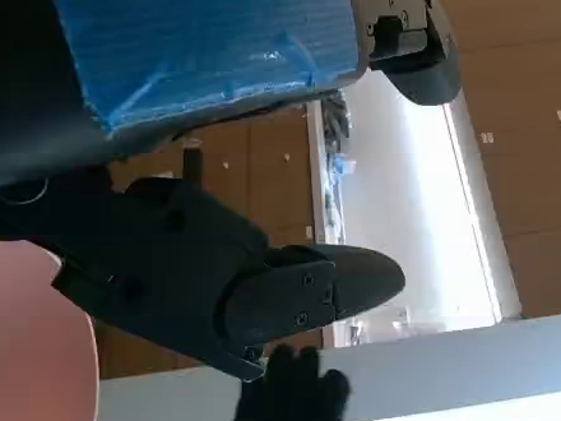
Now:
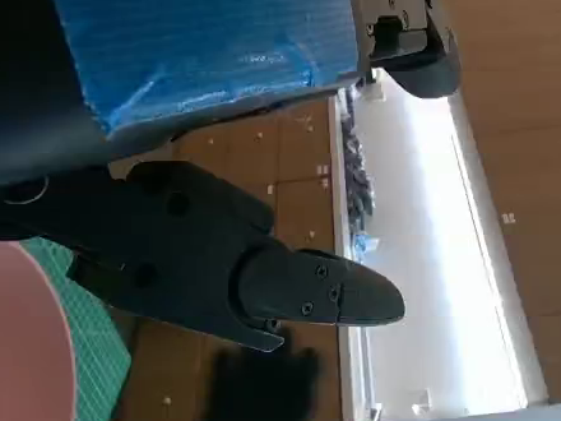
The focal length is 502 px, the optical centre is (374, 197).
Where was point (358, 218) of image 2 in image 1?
[335, 140]
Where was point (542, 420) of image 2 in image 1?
[516, 334]
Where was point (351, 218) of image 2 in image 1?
[327, 141]
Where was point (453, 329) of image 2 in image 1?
[431, 249]
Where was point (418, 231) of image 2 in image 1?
[396, 152]
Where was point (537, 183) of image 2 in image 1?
[517, 101]
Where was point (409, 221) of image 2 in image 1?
[387, 142]
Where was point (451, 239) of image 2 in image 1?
[430, 160]
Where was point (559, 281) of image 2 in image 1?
[536, 200]
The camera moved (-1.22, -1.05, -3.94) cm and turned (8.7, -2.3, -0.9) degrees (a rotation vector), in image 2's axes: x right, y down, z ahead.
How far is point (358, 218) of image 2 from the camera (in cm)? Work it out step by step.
In image 1: (335, 140)
Lens distortion: small
Corrected for the turn = (335, 140) rotated by (-8.7, 2.3, 0.9) degrees = (356, 216)
Parallax in x = 356 - 358 = -2 px, too small to triangulate
Depth by eye ≈ 254.2 cm
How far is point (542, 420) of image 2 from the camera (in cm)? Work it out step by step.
In image 1: (516, 334)
Lens distortion: small
Corrected for the turn = (516, 334) rotated by (-8.7, 2.3, 0.9) degrees = (544, 425)
Parallax in y = 425 - 420 = 5 px, too small to triangulate
Depth by eye ≈ 103.2 cm
